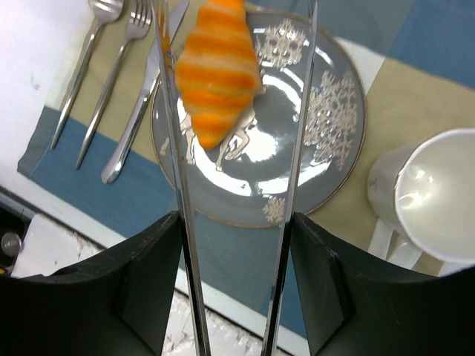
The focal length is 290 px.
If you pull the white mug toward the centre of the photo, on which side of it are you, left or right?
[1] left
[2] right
[1]
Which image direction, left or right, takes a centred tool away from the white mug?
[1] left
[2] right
[1]
